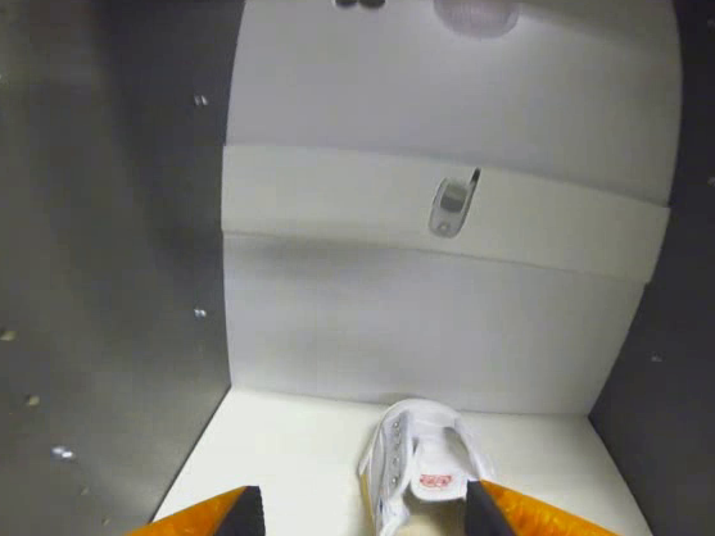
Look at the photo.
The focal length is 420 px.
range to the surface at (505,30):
25 cm
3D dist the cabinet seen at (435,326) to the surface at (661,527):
25 cm
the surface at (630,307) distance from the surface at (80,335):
38 cm
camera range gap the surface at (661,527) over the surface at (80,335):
2 cm
